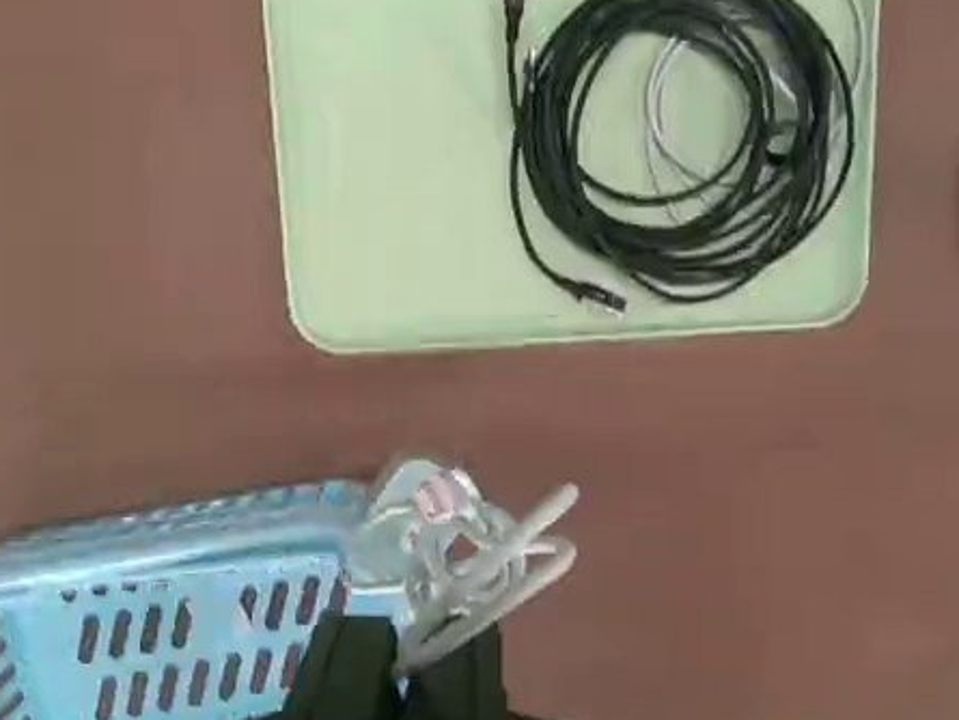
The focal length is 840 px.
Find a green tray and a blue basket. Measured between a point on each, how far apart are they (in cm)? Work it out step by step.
Green tray: pixel (404, 255), depth: about 53.4 cm
Blue basket: pixel (126, 632), depth: about 57.3 cm
Difference across the image: about 32.0 cm
Depth difference = 57.3 - 53.4 = 3.9 cm
Straight-line distance = sqrt(difference across the image^2 + depth difference^2) = sqrt(32.0^2 + 3.9^2) = 32.2 cm
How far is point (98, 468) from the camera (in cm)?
54.9
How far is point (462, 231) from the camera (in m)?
0.534
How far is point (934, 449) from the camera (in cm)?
58.6
